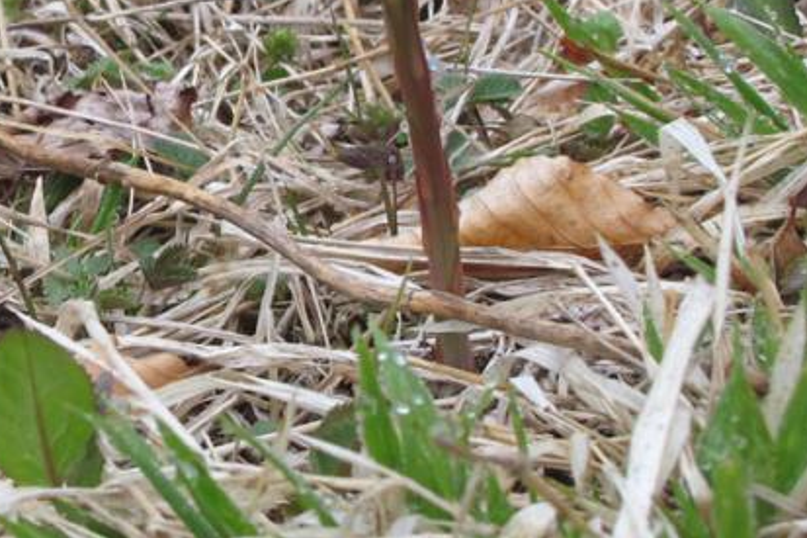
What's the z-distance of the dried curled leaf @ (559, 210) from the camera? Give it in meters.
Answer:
Approximately 0.491 meters.
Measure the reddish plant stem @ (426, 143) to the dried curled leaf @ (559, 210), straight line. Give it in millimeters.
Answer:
Approximately 59 millimeters.
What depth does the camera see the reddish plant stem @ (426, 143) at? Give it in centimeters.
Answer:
Approximately 44.3 centimeters.
